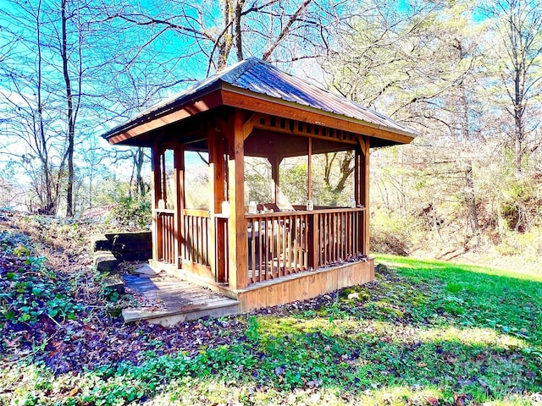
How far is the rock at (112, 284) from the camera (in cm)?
368.0
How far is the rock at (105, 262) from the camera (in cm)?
417.4
